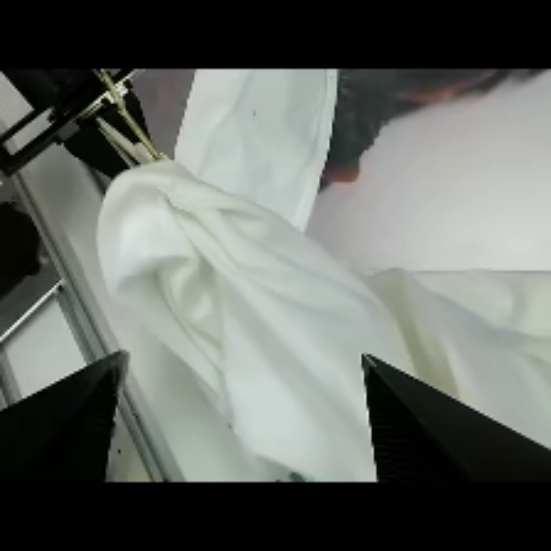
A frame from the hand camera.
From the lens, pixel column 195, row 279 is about 25.5cm away.
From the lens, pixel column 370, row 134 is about 51.3cm away.
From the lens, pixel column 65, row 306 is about 62.8cm away.
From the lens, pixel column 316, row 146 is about 52.6cm away.
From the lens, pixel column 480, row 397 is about 38.1cm away.
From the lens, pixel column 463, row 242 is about 44.8cm away.
